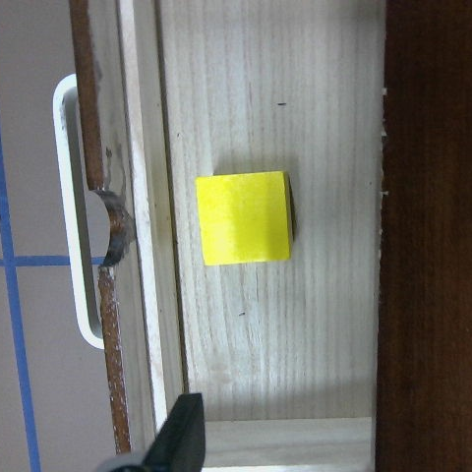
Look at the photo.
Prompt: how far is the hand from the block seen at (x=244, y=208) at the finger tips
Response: Approximately 12.5 centimeters.

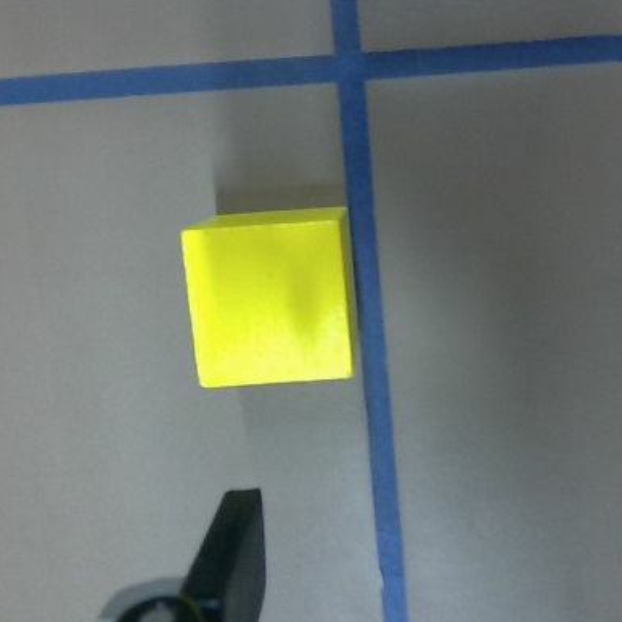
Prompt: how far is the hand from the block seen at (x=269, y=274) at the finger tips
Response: Approximately 10.1 centimeters.

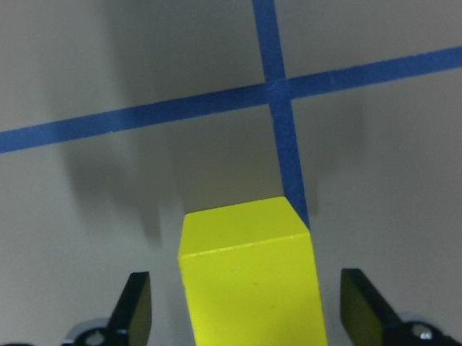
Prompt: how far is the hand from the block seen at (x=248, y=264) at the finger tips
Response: Approximately 2.3 centimeters.

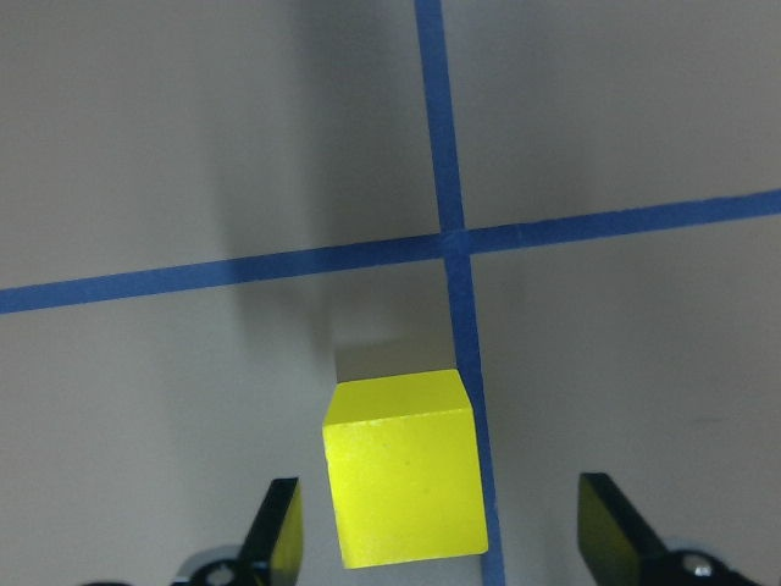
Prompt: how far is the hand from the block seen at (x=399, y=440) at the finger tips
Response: Approximately 2.8 centimeters.

